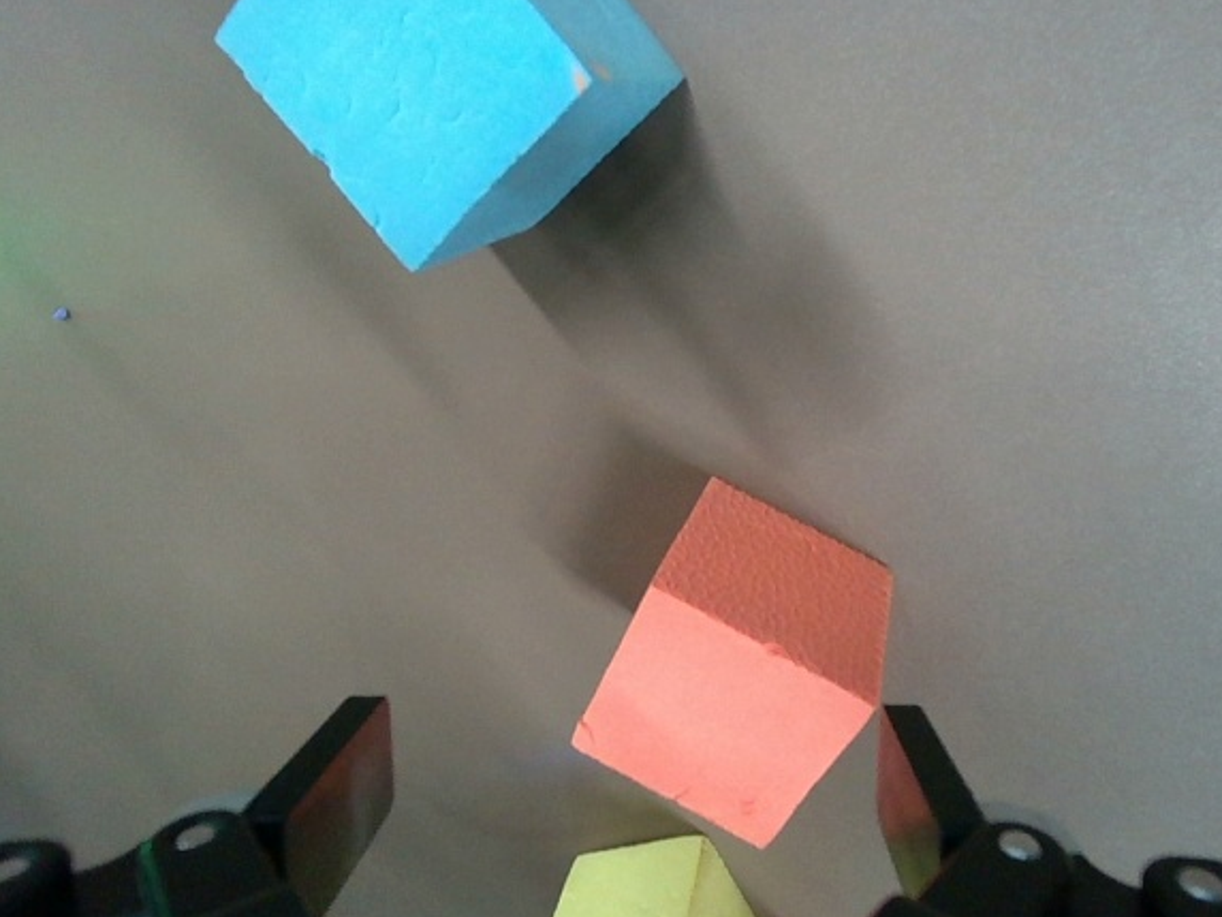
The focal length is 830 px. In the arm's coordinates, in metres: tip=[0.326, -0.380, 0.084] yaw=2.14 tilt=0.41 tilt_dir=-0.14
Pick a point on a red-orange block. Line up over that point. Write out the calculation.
Red-orange block: at (740, 685)
Where the gripper would land: (686, 636)
Offset right in the image ≈ 0.014 m
Offset up in the image ≈ -0.012 m
Image right, in the arm's axes = (cos(yaw), sin(yaw)) = (cos(2.14), sin(2.14)) = (-0.539, 0.842)
Image up, in the arm's axes = (-sin(yaw), cos(yaw)) = (-0.842, -0.539)
Move = offset right × image right + offset up × image up = 0.014 × (-0.539, 0.842) + (-0.012) × (-0.842, -0.539) = (0.003, 0.018) m
Target = tip + move = (0.326, -0.380) + (0.003, 0.018) = (0.329, -0.362) m
Length of the move = √(0.003² + 0.018²) = 0.018 m
Lined up to begin with (within 0.02 m)? 0.018 < 0.02, so yes
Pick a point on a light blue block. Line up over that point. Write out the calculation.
Light blue block: at (456, 58)
Where the gripper would land: (686, 636)
Offset right in the image ≈ -0.041 m
Offset up in the image ≈ 0.127 m
Image right, in the arm's axes = (cos(yaw), sin(yaw)) = (cos(2.14), sin(2.14)) = (-0.539, 0.842)
Image up, in the arm's axes = (-sin(yaw), cos(yaw)) = (-0.842, -0.539)
Move = offset right × image right + offset up × image up = -0.041 × (-0.539, 0.842) + 0.127 × (-0.842, -0.539) = (-0.085, -0.103) m
Target = tip + move = (0.326, -0.380) + (-0.085, -0.103) = (0.241, -0.483) m
Length of the move = √((-0.085)² + (-0.103)²) = 0.134 m
Lined up to begin with (within 0.02 m)? 0.134 ≥ 0.02, so no
